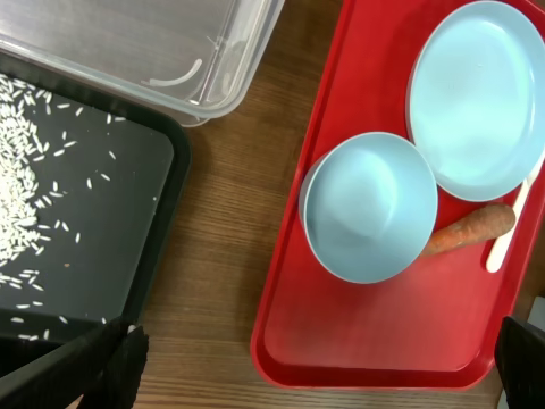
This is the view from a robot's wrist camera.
Facing the lens head-on, would the white spoon at (497, 253) be off to your left or right?
left
If this photo were printed on thin paper and viewed from the front, which side would the red tray at (400, 333) be on, right or left?
right
